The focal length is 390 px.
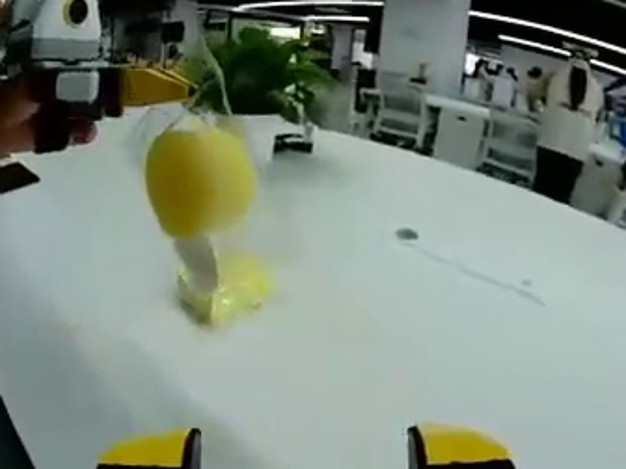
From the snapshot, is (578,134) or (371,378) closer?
(371,378)

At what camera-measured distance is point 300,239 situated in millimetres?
593

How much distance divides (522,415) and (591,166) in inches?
113.53

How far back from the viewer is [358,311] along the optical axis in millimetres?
440

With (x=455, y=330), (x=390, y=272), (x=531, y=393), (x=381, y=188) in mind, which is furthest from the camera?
(x=381, y=188)

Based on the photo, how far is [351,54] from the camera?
5.499 m

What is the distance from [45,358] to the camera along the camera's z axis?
312 mm

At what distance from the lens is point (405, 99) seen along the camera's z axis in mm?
3292

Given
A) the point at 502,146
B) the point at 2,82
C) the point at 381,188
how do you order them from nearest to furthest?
the point at 2,82 → the point at 381,188 → the point at 502,146

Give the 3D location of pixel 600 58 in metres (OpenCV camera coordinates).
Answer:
(4.475, -2.810, 4.466)

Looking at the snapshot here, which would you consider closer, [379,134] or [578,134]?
[578,134]

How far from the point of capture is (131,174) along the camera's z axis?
2.675 ft

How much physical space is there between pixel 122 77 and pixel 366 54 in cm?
588.5

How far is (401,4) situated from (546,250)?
5.449 meters

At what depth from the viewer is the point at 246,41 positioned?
74.4 centimetres

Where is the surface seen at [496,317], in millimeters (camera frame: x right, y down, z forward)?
(230, 101, 447)

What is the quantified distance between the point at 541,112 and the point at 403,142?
1.335m

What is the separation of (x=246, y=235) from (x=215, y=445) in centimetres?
36.1

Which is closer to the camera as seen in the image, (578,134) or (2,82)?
(2,82)

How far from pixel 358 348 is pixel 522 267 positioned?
35.6 cm

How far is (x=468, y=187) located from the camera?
0.936m

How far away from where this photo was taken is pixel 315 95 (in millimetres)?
852

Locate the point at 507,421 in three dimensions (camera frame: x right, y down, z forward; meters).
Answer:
(0.180, 0.169, 0.300)
